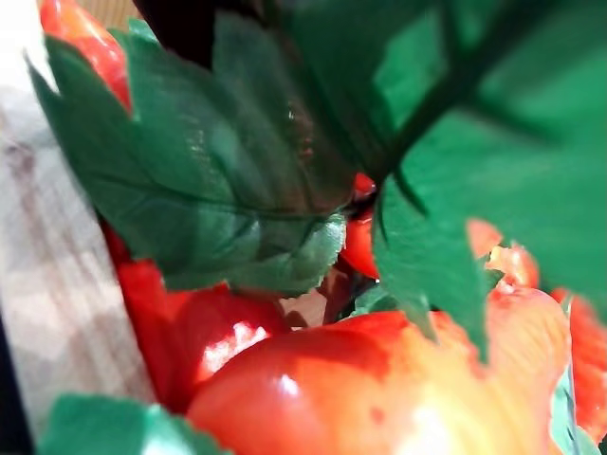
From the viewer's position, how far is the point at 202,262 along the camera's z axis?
6.7 cm

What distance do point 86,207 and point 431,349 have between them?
0.079m

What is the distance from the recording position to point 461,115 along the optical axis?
0.123 ft

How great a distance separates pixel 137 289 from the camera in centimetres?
6.7

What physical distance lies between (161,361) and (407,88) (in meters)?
0.069

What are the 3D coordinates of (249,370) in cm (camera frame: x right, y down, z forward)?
(-1.0, 2.1, 4.4)

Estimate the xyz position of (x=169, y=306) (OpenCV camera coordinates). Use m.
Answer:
(-0.033, 0.016, 0.066)

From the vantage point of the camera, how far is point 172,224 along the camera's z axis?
0.214 ft

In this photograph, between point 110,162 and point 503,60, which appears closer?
point 503,60

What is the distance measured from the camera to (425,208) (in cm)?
5.1

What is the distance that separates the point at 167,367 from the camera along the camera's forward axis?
2.37 inches

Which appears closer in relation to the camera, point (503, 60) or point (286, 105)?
point (503, 60)

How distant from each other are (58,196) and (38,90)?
2.5 cm

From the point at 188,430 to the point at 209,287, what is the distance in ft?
0.117

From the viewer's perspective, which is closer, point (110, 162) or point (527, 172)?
point (527, 172)

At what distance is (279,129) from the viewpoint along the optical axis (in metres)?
0.059

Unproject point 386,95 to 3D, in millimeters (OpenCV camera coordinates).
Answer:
(11, -21, 43)

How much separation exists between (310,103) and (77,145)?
5.3 cm

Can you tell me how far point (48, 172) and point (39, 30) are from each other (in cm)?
3.7

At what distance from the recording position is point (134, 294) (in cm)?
6.6

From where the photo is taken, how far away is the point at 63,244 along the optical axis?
5.7 cm
